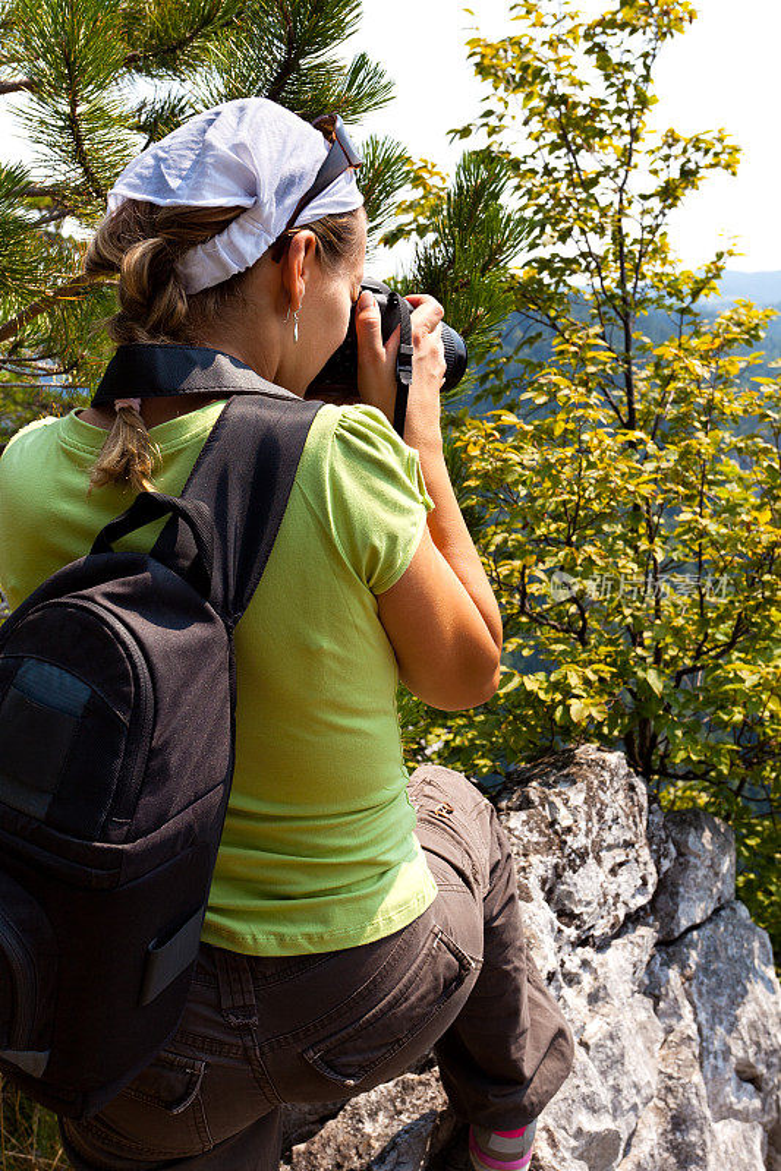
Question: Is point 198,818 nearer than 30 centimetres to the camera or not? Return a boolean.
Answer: False

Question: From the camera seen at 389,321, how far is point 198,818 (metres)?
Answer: 0.498 metres

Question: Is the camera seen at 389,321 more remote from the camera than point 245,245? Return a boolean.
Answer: True

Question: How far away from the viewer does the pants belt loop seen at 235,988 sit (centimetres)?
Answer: 97.8 centimetres

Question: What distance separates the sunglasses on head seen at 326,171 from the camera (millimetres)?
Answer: 1000 millimetres

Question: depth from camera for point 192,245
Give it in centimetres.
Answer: 95.4 centimetres

